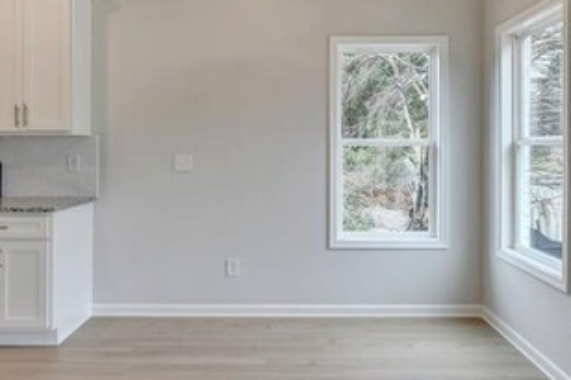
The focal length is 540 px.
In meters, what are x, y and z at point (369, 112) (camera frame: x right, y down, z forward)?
(0.62, -0.60, 4.15)

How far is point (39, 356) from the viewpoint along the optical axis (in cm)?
326

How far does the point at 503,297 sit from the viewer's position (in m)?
3.85

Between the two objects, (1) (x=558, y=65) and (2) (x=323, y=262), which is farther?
(2) (x=323, y=262)

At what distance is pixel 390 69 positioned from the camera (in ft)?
13.5

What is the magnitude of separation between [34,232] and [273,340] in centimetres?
167

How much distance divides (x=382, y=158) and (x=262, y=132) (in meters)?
0.94

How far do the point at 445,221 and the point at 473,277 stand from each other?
17.9 inches

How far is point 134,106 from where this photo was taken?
390 centimetres

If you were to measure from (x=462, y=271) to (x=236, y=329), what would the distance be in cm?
171

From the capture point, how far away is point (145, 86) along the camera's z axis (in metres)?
3.89

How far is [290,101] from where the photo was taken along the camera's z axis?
3.99 metres

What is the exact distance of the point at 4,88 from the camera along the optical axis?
3.45 metres

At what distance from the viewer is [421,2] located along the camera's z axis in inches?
157

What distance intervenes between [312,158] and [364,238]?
28.3 inches

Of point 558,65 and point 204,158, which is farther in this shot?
point 204,158

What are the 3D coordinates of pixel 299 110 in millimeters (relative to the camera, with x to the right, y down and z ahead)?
(91, -600, 4005)

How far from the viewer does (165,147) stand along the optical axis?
3.96m

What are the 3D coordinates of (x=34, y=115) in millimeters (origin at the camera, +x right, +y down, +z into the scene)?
(-1692, -500, 3480)

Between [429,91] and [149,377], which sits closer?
[149,377]

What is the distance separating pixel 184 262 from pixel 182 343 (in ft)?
2.24
